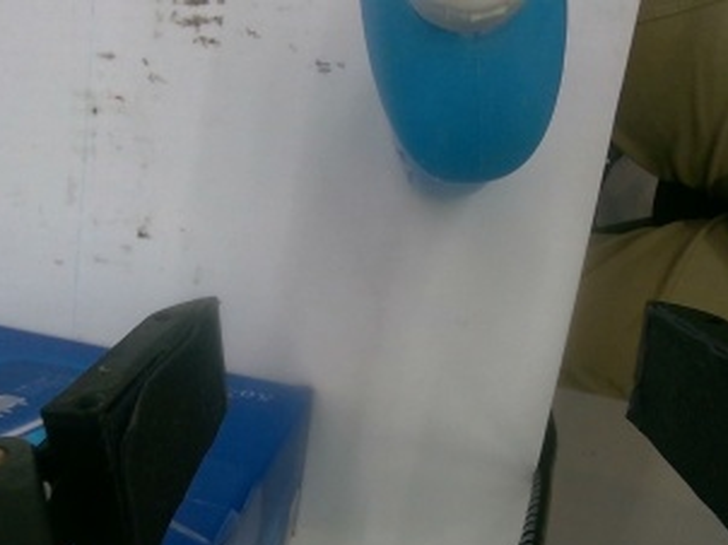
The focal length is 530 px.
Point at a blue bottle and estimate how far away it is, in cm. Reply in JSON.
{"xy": [466, 54], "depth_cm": 12.1}
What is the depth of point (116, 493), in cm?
6.7
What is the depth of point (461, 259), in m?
0.301
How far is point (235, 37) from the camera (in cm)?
29.3
